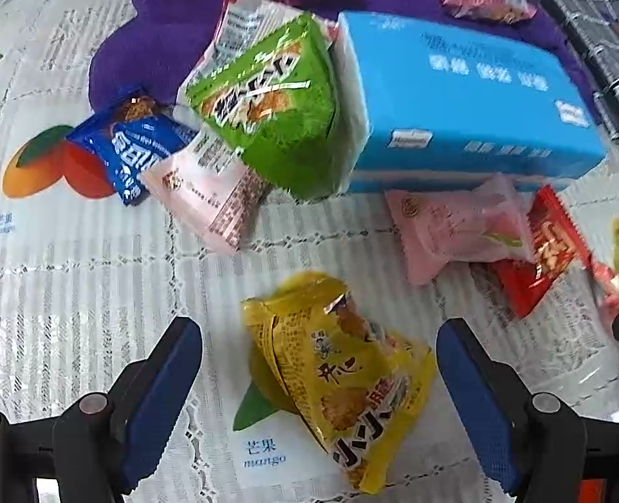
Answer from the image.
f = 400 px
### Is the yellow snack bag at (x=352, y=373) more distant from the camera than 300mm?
No.

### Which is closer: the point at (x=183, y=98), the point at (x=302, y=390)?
Closer: the point at (x=302, y=390)

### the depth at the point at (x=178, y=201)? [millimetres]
The depth is 166mm.

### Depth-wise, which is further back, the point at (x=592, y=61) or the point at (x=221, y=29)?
The point at (x=592, y=61) is farther.

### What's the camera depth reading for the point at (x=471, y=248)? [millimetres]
Somewhere near 173mm.

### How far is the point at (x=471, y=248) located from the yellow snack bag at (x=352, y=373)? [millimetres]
I get 84mm.

